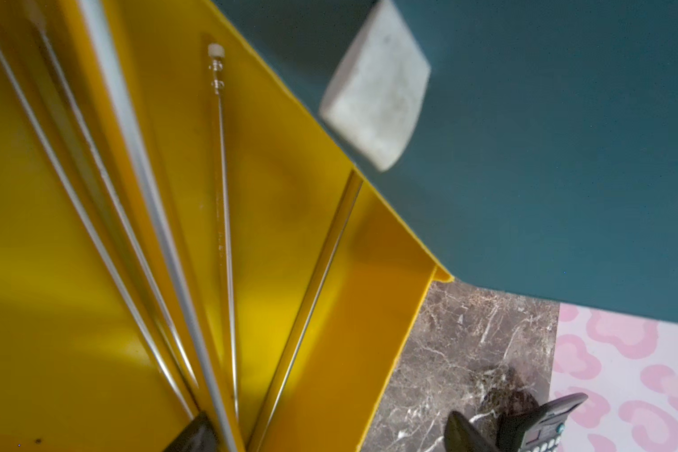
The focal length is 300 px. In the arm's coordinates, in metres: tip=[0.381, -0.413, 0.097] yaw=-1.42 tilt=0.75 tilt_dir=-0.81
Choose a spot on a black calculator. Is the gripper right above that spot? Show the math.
Black calculator: pixel (531, 433)
Going straight down, the gripper lands at: (242, 354)
Gap right in the picture ≈ 0.293 m
Gap up in the picture ≈ -0.136 m
Picture right, in the arm's axes = (cos(yaw), sin(yaw)) = (cos(-1.42), sin(-1.42)) = (0.150, -0.989)
Picture up, in the arm's axes = (-sin(yaw), cos(yaw)) = (0.989, 0.150)
Move = gap right · picture right + gap up · picture up = 0.293 · (0.150, -0.989) + (-0.136) · (0.989, 0.150) = (-0.091, -0.310) m
Target = tip + move = (0.381, -0.413) + (-0.091, -0.310) = (0.290, -0.723) m
Length of the move = √((-0.091)² + (-0.310)²) = 0.323 m
Lined up (within 0.02 m)? 0.323 ≥ 0.02, so no
